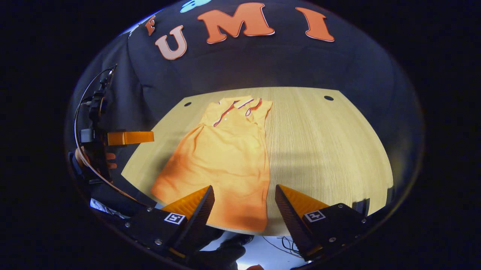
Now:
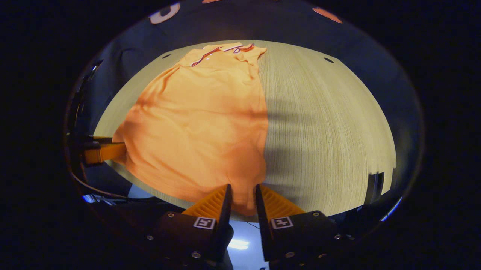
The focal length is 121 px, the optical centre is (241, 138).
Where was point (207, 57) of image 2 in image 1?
[225, 117]
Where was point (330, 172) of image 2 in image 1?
hidden
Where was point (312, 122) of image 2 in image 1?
[302, 176]
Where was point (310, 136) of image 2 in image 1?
[298, 186]
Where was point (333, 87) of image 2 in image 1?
[327, 135]
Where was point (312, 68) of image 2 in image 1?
[310, 120]
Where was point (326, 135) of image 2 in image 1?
[312, 184]
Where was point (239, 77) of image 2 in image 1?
[251, 142]
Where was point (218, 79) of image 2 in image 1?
[236, 144]
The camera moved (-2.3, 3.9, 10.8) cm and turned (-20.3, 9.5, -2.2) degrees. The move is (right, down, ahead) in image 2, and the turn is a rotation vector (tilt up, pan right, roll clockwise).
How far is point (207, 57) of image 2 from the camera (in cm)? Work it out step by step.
Match in image 1: (225, 117)
Lens distortion: too large to triangulate
Depth ~ 29.2 cm
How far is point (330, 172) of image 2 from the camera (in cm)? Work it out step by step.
Match in image 1: hidden, so can't triangulate
Depth ~ 13.6 cm
